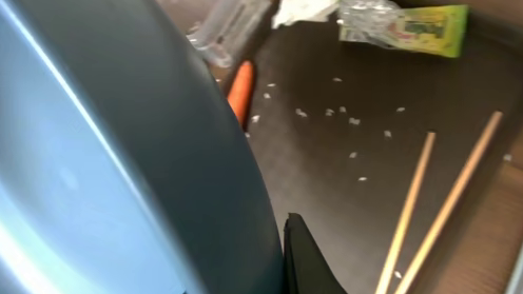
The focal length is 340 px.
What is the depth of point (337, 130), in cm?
37.7
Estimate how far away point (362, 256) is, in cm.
33.5
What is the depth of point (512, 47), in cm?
34.5
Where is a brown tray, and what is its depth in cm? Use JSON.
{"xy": [449, 92], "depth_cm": 35.2}
